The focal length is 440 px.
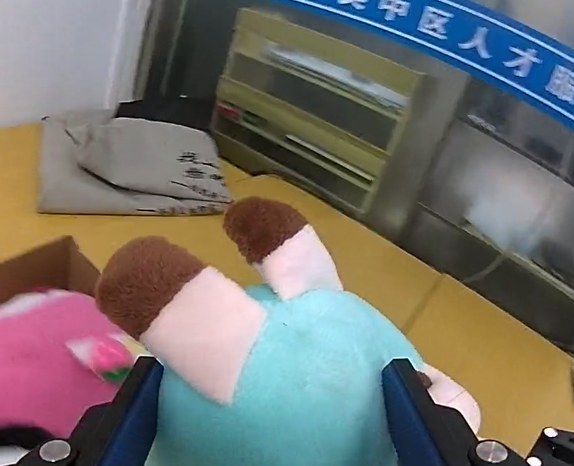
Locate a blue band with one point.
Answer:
[553, 57]

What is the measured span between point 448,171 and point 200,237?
45.7 centimetres

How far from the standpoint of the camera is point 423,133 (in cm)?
75.4

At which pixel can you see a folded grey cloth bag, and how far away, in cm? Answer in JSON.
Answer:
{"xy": [128, 169], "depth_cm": 61.6}

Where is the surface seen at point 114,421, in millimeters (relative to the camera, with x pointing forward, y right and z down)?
(88, -39, 43)

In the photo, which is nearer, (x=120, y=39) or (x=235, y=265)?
(x=235, y=265)

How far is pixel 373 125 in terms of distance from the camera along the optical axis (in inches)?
31.46

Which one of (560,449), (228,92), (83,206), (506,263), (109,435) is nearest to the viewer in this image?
(109,435)

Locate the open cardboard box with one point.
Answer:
(0, 277)

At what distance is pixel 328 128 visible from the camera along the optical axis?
2.797 feet

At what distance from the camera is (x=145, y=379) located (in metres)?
0.10

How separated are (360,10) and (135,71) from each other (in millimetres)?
546

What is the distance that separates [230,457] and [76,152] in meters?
0.63

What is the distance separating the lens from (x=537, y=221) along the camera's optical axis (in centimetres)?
67.8

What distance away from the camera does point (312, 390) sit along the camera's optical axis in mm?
106

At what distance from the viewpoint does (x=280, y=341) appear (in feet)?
0.37

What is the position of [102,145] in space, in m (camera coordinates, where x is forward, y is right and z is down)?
(0.601, -0.274, -0.133)

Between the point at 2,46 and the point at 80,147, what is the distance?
0.30 m

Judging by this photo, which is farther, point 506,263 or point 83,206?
point 506,263

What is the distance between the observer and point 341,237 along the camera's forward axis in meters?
0.70
